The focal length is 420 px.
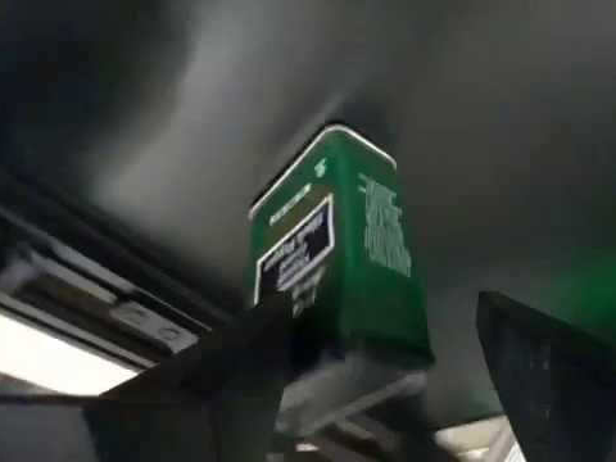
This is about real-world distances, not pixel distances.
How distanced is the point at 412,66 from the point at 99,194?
129 mm

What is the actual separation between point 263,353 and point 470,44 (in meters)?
0.11

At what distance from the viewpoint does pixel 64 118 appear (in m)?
0.15

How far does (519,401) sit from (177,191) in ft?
0.46

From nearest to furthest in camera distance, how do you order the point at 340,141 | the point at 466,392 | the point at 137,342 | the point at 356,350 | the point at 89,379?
the point at 356,350 → the point at 340,141 → the point at 137,342 → the point at 89,379 → the point at 466,392

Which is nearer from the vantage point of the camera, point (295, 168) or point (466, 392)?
point (295, 168)

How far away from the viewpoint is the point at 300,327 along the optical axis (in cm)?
10.2

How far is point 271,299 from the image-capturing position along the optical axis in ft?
0.32

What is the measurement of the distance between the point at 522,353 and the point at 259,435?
0.177 ft

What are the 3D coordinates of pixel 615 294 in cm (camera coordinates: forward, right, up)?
(21.5, 17.2, -3.6)

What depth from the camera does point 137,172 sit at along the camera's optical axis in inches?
6.47

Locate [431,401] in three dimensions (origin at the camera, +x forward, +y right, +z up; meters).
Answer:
(0.327, 0.101, -0.138)

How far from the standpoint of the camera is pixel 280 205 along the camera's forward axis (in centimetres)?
14.3

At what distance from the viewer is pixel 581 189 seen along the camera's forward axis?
16.2 centimetres

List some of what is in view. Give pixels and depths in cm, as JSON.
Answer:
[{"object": "dark boxy spice tin", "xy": [345, 257], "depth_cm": 10.2}]

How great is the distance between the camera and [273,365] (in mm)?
87

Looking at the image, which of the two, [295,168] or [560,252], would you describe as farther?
[560,252]

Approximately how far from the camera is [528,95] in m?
0.13
